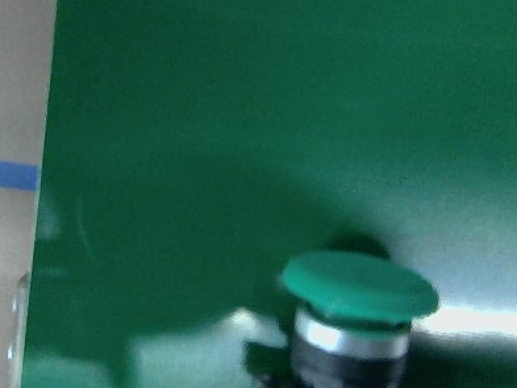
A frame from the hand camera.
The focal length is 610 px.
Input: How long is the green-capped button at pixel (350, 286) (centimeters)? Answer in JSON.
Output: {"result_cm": 4.0}
